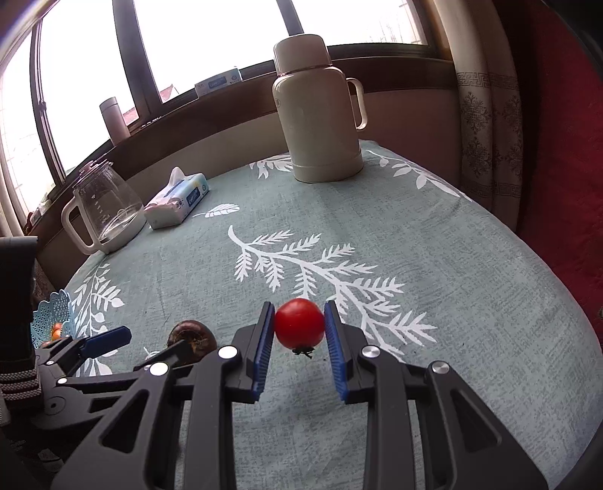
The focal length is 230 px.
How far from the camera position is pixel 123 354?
0.178 metres

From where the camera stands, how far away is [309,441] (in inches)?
3.93

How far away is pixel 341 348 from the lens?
0.269 ft

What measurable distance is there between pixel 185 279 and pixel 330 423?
0.218 meters

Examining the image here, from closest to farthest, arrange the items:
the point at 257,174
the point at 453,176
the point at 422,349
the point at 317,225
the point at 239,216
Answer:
1. the point at 422,349
2. the point at 317,225
3. the point at 239,216
4. the point at 257,174
5. the point at 453,176

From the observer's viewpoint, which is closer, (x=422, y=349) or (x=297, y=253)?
(x=422, y=349)

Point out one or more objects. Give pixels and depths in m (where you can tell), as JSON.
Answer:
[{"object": "handle", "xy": [363, 108], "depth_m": 0.344}, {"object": "pale patterned curtain", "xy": [486, 124]}]

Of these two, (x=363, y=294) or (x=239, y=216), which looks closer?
(x=363, y=294)

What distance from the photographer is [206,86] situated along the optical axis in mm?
463

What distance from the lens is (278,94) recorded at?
295mm

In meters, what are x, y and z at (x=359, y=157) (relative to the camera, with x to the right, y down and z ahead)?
(0.100, -0.152, 0.357)

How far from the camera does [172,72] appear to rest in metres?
0.523

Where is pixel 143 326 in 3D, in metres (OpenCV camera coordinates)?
(-0.174, 0.087, 0.205)

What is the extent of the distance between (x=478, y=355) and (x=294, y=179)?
0.370 metres

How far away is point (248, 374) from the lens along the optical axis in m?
0.072

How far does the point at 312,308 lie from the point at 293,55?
342 millimetres

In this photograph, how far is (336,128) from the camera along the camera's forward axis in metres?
0.312

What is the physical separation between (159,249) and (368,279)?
1.016ft
